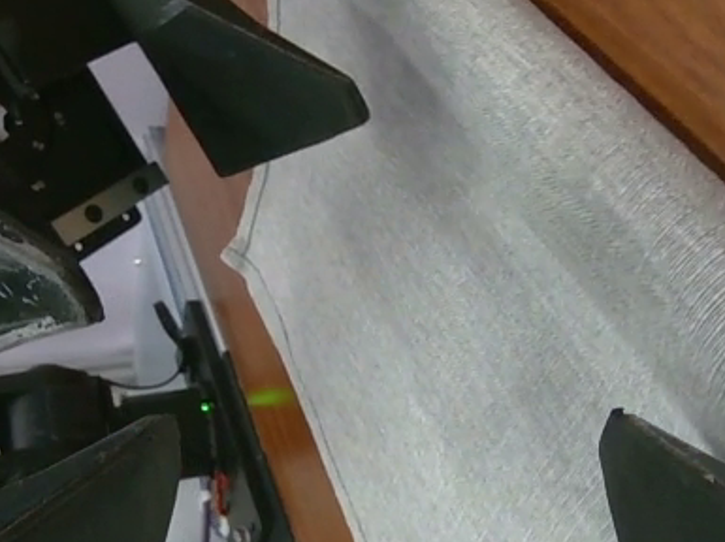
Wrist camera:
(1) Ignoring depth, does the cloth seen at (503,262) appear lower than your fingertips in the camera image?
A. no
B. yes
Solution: A
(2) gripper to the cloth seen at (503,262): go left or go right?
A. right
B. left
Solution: A
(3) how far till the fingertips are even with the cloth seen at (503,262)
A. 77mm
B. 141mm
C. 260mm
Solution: A
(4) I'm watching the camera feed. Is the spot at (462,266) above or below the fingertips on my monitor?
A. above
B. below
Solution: A
